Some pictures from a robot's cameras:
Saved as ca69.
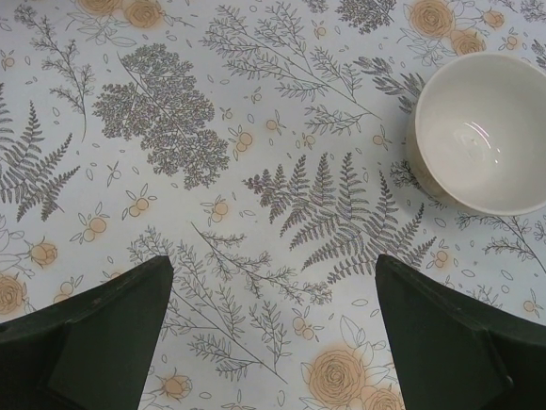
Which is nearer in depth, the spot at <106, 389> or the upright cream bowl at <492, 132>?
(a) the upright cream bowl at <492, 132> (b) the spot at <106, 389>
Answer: b
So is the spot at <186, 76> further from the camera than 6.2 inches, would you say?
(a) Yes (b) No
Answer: a
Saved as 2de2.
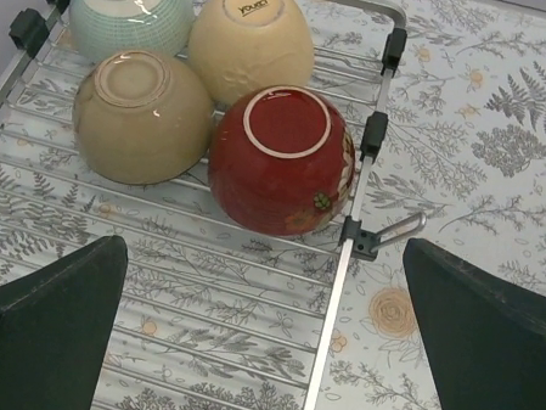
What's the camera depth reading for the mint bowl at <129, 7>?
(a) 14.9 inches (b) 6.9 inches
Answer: a
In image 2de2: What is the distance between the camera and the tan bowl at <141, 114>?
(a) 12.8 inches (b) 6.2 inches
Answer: a
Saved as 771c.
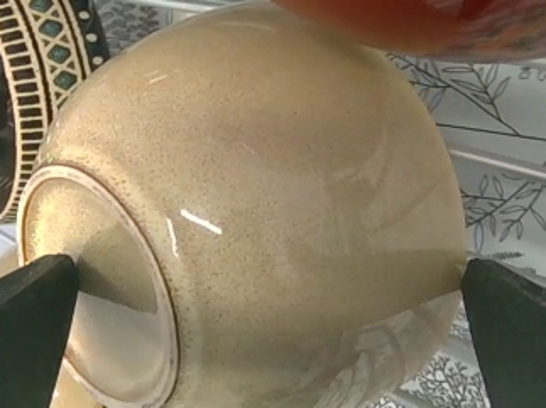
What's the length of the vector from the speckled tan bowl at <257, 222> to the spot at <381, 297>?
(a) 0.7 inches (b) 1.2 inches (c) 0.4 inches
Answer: b
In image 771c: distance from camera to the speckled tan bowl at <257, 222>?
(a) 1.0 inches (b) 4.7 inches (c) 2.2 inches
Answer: b
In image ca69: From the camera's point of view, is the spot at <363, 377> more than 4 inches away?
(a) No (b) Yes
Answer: b
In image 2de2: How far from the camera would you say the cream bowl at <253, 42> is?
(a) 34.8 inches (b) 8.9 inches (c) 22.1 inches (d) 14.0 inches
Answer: d
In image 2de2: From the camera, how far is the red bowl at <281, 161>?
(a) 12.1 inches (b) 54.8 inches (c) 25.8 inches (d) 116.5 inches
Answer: a
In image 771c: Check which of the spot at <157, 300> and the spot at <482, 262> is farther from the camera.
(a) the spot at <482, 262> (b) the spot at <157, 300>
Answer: a
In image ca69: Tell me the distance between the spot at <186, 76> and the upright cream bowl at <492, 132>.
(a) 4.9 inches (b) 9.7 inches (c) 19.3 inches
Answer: b
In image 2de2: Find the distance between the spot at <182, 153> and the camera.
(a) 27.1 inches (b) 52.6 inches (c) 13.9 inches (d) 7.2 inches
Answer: c
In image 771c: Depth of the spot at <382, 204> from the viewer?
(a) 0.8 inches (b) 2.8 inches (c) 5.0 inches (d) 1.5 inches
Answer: c
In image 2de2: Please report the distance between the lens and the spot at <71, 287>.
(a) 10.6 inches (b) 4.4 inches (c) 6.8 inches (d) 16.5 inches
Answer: b
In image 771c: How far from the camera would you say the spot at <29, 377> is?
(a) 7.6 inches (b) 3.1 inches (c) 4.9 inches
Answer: c
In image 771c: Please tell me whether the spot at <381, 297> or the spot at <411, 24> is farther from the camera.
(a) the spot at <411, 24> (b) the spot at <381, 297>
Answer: b
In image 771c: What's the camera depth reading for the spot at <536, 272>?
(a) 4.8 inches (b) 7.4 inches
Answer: b
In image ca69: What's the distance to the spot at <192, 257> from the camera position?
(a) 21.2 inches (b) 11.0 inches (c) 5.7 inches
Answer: b
